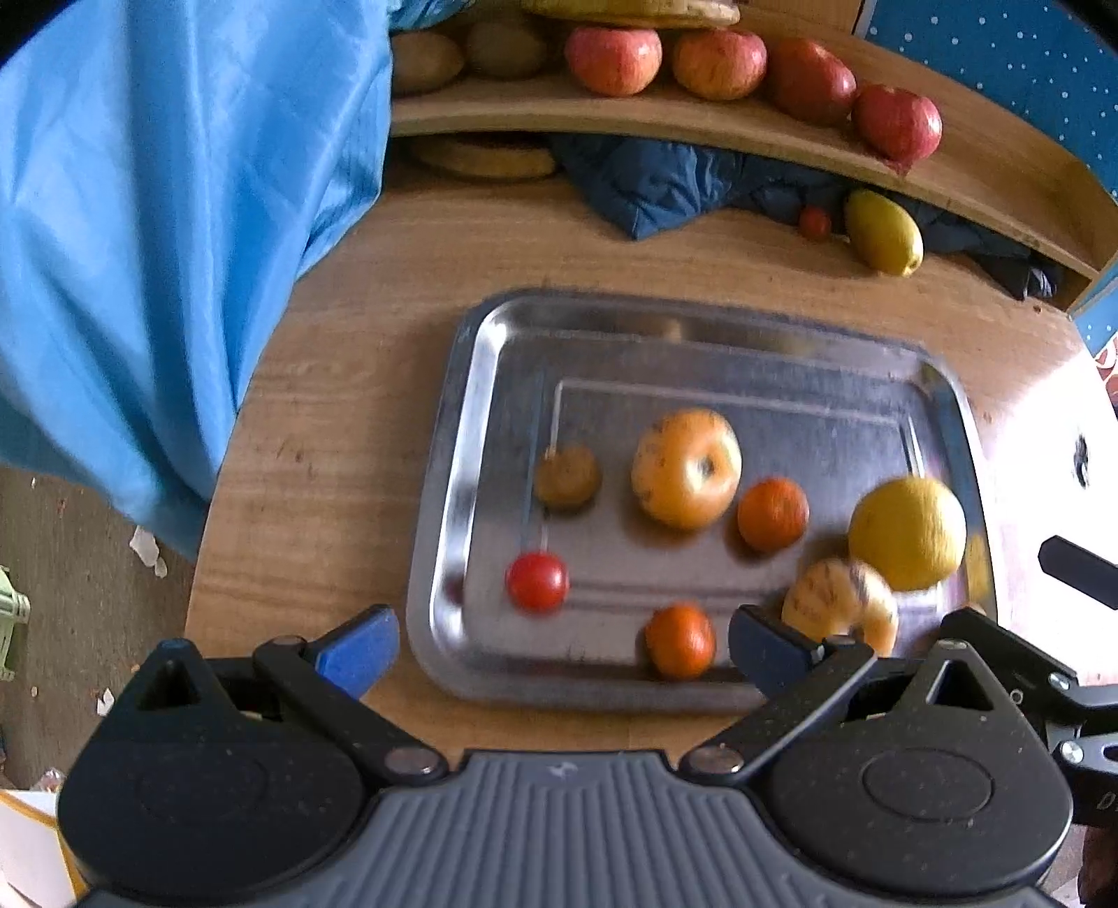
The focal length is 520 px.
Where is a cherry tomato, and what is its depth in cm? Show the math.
Position in the image: (537, 581)
Opposite edges: (534, 551), (539, 613)
Apparent size = √((539 − 534)² + (613 − 551)²) = 62 px
True size ≈ 2.5 cm
Depth = focal length × true size / apparent size = 520 × 2.5 / 62 = 21.0 cm
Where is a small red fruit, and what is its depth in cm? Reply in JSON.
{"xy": [812, 218], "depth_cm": 29.8}
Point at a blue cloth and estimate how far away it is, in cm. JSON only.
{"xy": [188, 152], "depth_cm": 14.5}
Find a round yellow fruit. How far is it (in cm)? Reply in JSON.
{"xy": [910, 524], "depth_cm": 18.0}
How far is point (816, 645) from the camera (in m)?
0.09
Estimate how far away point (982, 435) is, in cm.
25.4
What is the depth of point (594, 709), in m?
0.20
